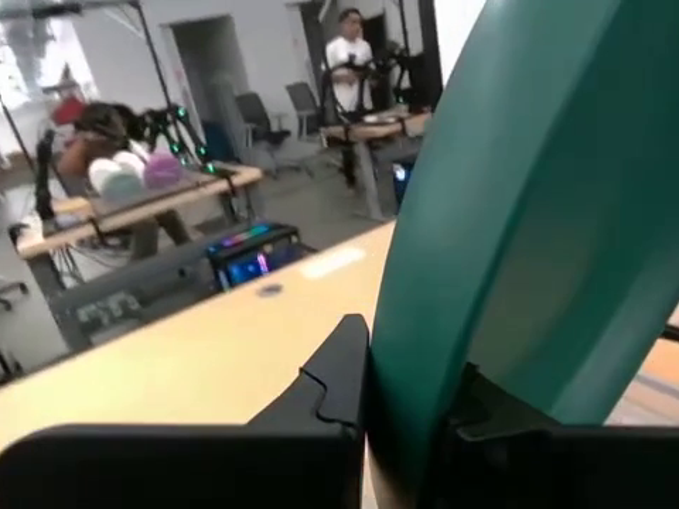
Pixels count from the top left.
Is it the case that the point at (57, 303) is closer to the camera than the point at (78, 406)? True or false?
False.

depth check: the point at (360, 400) vs the point at (154, 379), which is farther
The point at (154, 379).

So how far is the point at (143, 207) from the point at (360, 400)?
Approximately 241.1 centimetres.

Could you estimate how far the point at (159, 260) is from the camera?
Approximately 244.3 centimetres.

i need the depth for the point at (246, 310)
Approximately 112.5 centimetres.

Using depth, how far is the point at (57, 303) from the point at (78, 406)?
Approximately 161.9 centimetres.

